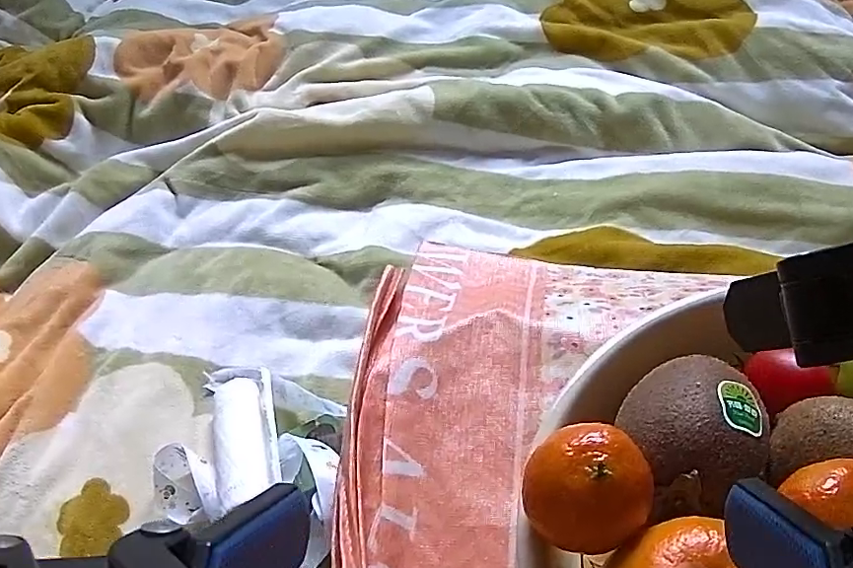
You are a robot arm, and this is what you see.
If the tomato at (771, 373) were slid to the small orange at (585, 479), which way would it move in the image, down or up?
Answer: down
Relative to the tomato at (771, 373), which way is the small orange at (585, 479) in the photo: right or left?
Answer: left
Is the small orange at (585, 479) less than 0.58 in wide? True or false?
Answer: false
